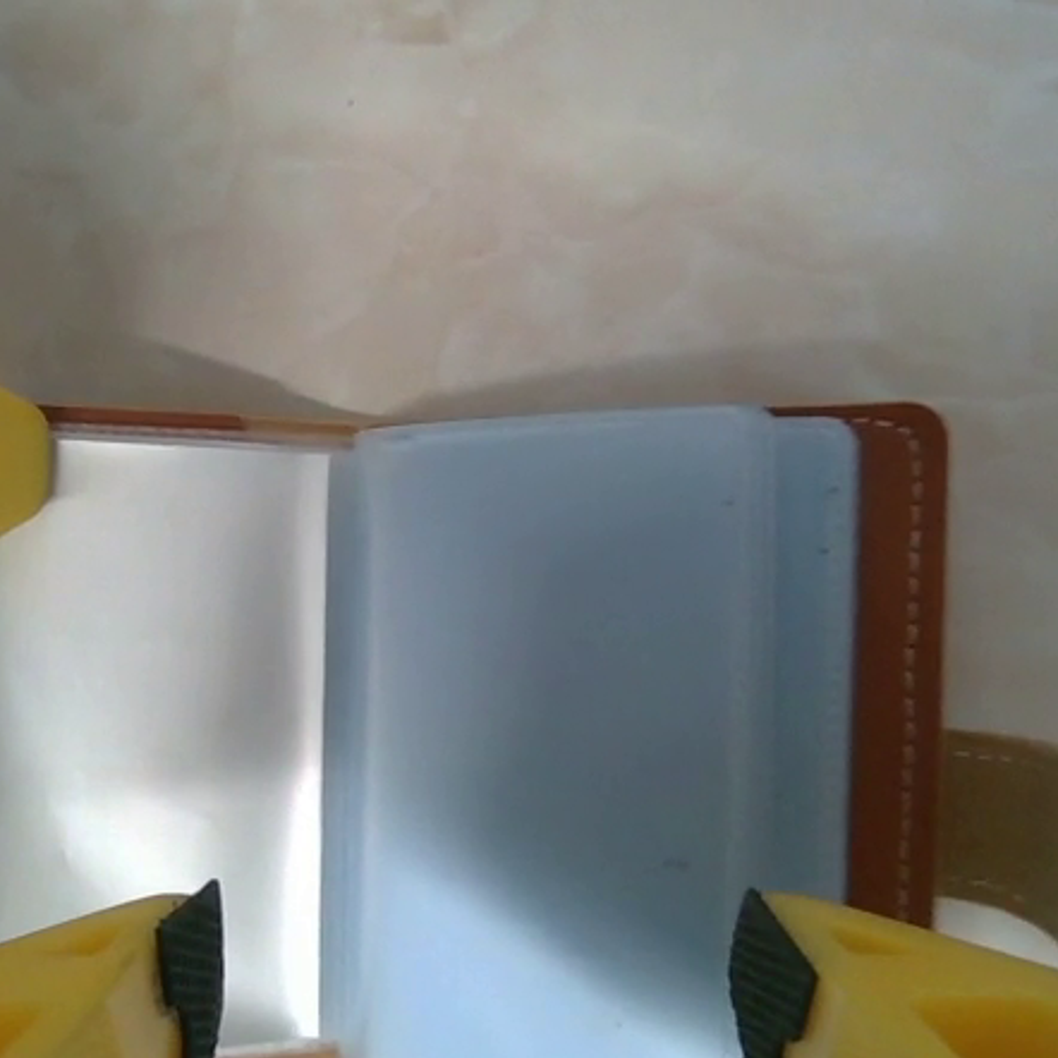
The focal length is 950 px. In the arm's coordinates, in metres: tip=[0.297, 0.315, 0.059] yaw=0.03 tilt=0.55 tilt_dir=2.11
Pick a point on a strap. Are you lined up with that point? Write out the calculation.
Strap: at (1052, 838)
Going straight down, the gripper lands at: (539, 864)
Offset right in the image ≈ 0.064 m
Offset up in the image ≈ 0.002 m
Image right, in the arm's axes = (cos(yaw), sin(yaw)) = (cos(0.03), sin(0.03)) = (1.000, 0.030)
Image up, in the arm's axes = (-sin(yaw), cos(yaw)) = (-0.030, 1.000)
Move = offset right × image right + offset up × image up = 0.064 × (1.000, 0.030) + 0.002 × (-0.030, 1.000) = (0.064, 0.004) m
New position = tip + move = (0.297, 0.315) + (0.064, 0.004) = (0.361, 0.319) m
Distance to move = √(0.064² + 0.004²) = 0.064 m
Lined up (within 0.02 m)? 0.064 ≥ 0.02, so no
